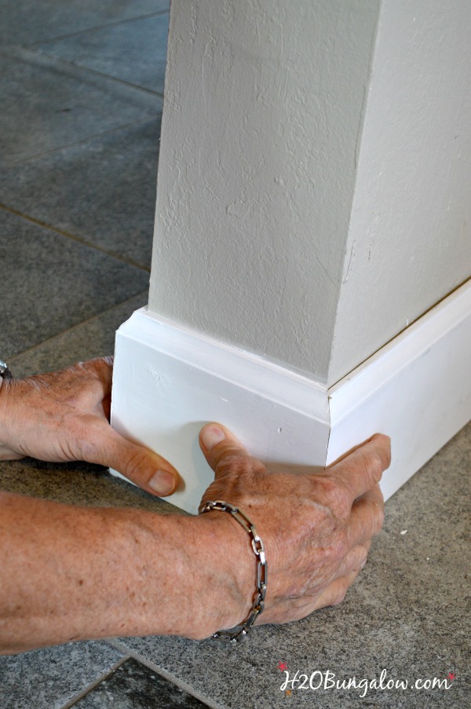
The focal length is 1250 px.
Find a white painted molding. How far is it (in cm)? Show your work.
Position in the image: (210, 392)
Endpoints: (115, 368), (326, 440)
Apparent size = sqrt((326 - 115)^2 + (440 - 368)^2) = 223 px
Actual size: about 12.9 cm
Distance from the camera = focal length * actual size / apparent size = 1250 * 12.9 / 223 = 72.3 cm
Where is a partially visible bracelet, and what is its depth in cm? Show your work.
Position in the image: (259, 571)
Endpoints: (237, 508), (243, 638)
Apparent size = sqrt((243 - 237)^2 + (638 - 508)^2) = 130 px
Actual size: about 6.8 cm
Distance from the camera = focal length * actual size / apparent size = 1250 * 6.8 / 130 = 65.4 cm
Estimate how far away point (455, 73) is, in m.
0.665
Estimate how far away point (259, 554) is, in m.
0.640
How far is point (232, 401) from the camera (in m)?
0.706
